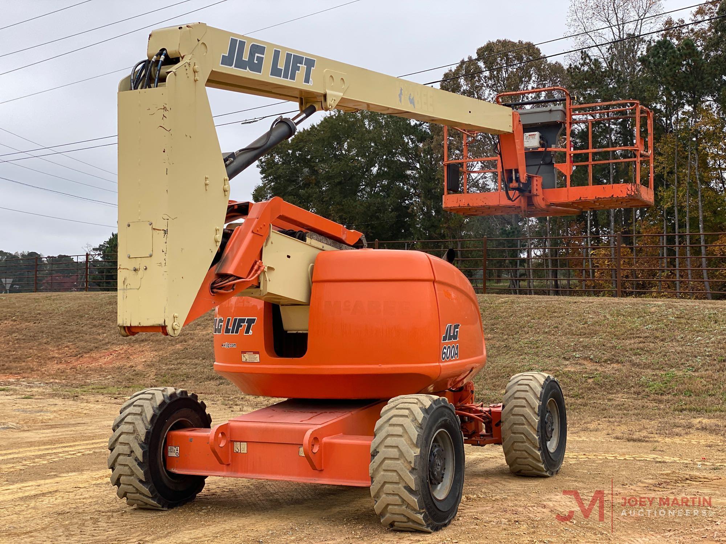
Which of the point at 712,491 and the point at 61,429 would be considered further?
the point at 61,429

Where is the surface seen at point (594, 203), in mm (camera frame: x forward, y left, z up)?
(13414, -3998, 1186)

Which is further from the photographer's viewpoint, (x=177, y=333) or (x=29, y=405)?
(x=29, y=405)

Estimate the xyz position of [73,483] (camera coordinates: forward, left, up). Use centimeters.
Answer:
(760, 283, -207)

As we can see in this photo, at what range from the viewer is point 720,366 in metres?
13.9

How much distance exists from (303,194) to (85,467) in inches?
1512

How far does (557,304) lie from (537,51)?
30810mm

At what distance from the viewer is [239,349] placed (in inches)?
265

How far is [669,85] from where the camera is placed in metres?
34.5

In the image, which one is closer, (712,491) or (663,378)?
(712,491)

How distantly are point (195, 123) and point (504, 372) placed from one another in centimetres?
1106

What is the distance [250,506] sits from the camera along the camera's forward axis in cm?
670

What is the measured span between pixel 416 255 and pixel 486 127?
3.24 meters

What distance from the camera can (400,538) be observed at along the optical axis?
545 cm

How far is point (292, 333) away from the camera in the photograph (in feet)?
23.4

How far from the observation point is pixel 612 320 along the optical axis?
55.2 ft

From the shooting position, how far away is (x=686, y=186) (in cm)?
3600

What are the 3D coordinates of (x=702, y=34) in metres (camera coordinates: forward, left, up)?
(40.00, -17.48, 12.20)

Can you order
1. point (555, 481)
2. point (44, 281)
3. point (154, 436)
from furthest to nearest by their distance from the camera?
point (44, 281), point (555, 481), point (154, 436)

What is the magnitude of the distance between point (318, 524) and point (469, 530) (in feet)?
3.73

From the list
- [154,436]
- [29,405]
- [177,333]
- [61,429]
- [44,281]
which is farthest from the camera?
[44,281]

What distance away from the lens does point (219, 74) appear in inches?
228

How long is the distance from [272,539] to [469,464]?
391 centimetres
